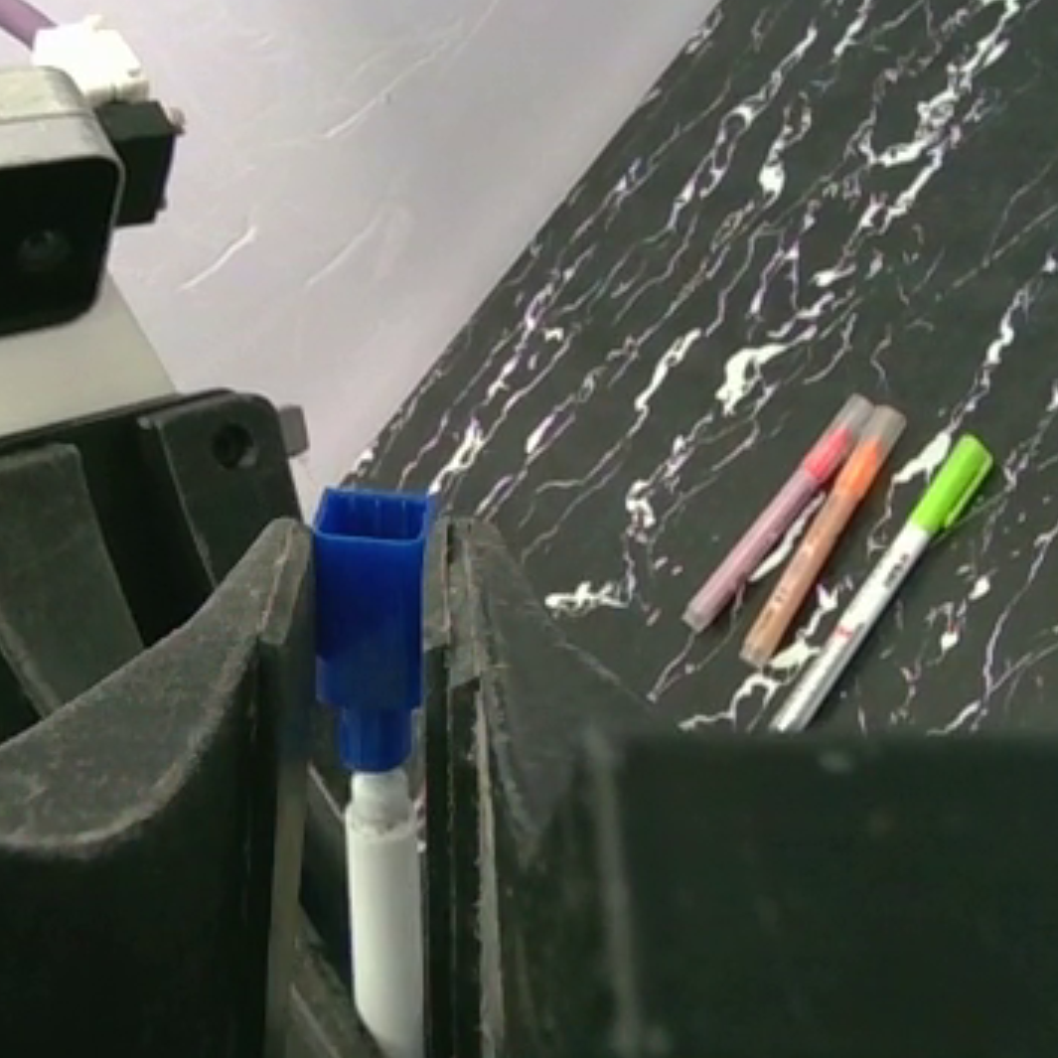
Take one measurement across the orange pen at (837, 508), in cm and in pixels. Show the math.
Actual size ≈ 12.0 cm
Opposite edges: (749, 663), (894, 409)
Size in the image = √((894 − 749)² + (663 − 409)²) = 292 px
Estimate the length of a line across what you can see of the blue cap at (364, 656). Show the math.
Actual size ≈ 3.2 cm
Opposite edges: (359, 770), (373, 493)
Size in the image = √((373 − 359)² + (770 − 493)²) = 277 px
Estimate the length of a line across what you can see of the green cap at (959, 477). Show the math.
Actual size ≈ 4.0 cm
Opposite edges: (925, 533), (980, 444)
Size in the image = √((980 − 925)² + (533 − 444)²) = 105 px
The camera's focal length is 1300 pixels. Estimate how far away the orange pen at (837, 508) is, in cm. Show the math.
Distance = focal length × actual size / size in the image = 1300 × 12.0 / 292 = 53.4 cm
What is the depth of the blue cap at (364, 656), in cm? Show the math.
Distance = focal length × actual size / size in the image = 1300 × 3.2 / 277 = 15.0 cm
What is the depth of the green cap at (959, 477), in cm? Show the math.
Distance = focal length × actual size / size in the image = 1300 × 4.0 / 105 = 49.5 cm
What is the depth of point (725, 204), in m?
0.719
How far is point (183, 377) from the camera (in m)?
0.807
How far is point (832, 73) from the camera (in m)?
0.724
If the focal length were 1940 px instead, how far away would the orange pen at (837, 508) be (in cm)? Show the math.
Distance = focal length × actual size / size in the image = 1940 × 12.0 / 292 = 79.7 cm
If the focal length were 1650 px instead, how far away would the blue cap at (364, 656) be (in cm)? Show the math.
Distance = focal length × actual size / size in the image = 1650 × 3.2 / 277 = 19.1 cm
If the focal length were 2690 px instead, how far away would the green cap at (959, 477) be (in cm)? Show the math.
Distance = focal length × actual size / size in the image = 2690 × 4.0 / 105 = 102.5 cm
